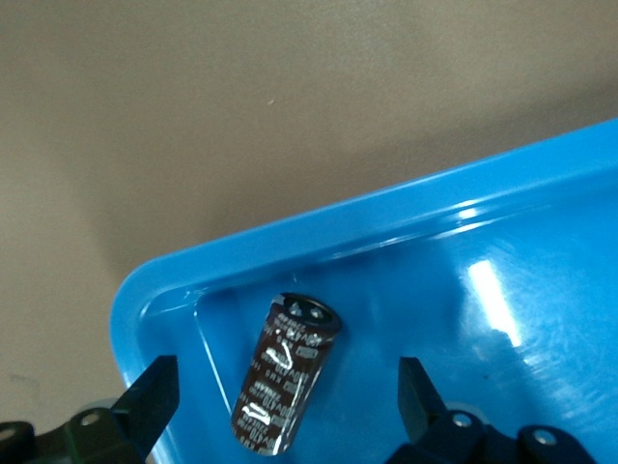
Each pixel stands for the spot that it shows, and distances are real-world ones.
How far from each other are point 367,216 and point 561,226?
0.253 feet

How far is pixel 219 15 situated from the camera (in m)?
0.15

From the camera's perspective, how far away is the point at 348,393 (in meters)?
0.17

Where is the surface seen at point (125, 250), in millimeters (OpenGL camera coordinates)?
(-91, -7, -182)

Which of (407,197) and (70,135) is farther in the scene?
(70,135)

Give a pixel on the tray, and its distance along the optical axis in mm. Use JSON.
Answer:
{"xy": [386, 207], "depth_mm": 122}

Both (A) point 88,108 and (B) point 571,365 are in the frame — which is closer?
(B) point 571,365

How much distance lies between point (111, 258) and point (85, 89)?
0.08 meters

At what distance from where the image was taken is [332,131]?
15.2cm

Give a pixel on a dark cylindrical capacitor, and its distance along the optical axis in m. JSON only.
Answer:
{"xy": [284, 372], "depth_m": 0.142}

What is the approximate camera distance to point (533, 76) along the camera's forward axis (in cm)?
13.5

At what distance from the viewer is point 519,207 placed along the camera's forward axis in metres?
0.14

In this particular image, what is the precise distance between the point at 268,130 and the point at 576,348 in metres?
0.15

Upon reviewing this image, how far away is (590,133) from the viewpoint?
0.11m

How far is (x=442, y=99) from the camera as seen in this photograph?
14.2cm

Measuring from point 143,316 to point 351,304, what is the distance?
0.282ft

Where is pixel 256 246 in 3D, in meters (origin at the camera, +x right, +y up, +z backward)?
(-0.020, -0.003, -0.134)

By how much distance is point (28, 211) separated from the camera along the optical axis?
0.19 m

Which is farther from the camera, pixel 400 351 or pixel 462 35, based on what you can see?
pixel 400 351
